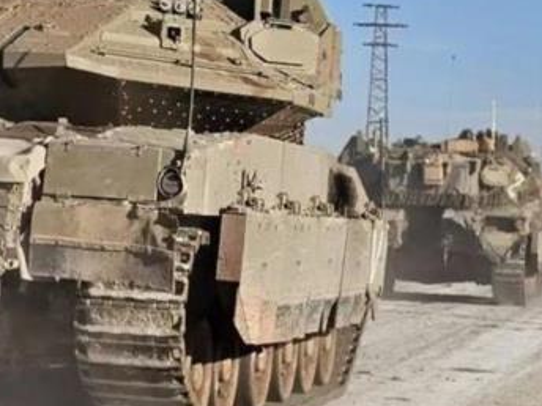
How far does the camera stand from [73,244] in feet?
31.9

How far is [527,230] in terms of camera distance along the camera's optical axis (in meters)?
30.6

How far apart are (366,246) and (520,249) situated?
17.0 metres

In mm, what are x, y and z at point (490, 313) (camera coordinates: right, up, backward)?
(3754, -1894, -28220)

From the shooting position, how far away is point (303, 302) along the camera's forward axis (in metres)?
11.7

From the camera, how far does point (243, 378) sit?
1213 centimetres

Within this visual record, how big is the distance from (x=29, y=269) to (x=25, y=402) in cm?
324

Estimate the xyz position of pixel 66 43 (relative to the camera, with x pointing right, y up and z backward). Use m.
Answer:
(-1.47, 1.16, -11.67)

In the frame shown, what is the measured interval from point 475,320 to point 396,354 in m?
7.11

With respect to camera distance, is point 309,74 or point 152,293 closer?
point 152,293

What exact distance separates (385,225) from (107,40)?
4.67m

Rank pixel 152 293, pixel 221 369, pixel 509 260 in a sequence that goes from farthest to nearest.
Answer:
1. pixel 509 260
2. pixel 221 369
3. pixel 152 293

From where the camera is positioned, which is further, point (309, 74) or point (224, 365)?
point (309, 74)

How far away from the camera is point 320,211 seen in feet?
41.9

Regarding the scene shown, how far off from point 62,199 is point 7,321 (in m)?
1.11

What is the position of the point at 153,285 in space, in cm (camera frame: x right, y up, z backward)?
(-70, -49, -969)

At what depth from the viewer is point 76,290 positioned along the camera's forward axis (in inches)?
394

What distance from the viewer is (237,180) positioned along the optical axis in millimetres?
10735

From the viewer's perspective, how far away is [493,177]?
107 ft

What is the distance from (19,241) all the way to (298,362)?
14.6ft

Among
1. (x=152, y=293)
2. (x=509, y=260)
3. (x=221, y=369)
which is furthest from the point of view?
(x=509, y=260)

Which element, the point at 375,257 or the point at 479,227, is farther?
the point at 479,227

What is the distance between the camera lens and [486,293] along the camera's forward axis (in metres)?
37.0
